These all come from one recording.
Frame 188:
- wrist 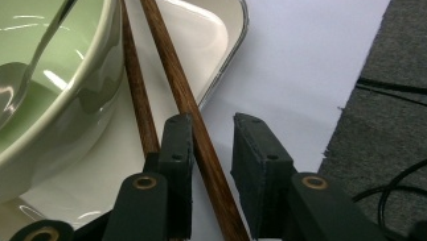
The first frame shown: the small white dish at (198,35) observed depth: 0.152m
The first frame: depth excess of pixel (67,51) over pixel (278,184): 0.065m
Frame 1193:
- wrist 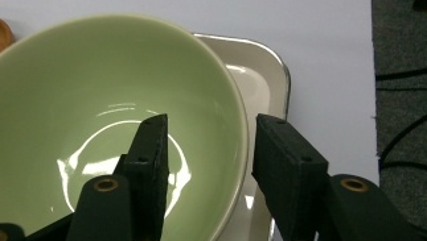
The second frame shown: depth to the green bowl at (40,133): 0.140m
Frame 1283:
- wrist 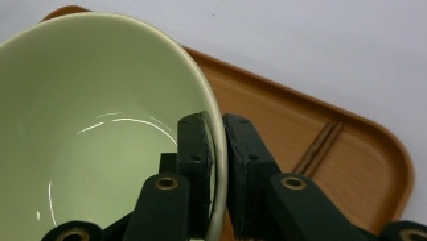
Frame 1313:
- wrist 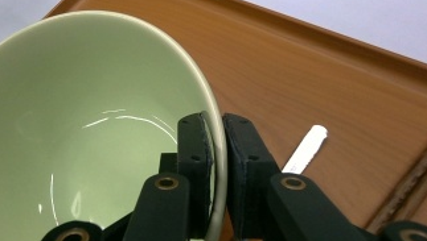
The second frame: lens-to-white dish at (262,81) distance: 0.186m
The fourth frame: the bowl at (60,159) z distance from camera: 0.130m
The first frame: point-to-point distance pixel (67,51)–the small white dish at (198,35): 0.068m
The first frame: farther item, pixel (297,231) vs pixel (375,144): pixel (375,144)
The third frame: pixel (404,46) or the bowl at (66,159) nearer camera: the bowl at (66,159)
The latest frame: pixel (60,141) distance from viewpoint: 0.130m
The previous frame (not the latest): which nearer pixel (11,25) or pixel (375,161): pixel (375,161)
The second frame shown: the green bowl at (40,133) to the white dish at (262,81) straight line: 0.132m
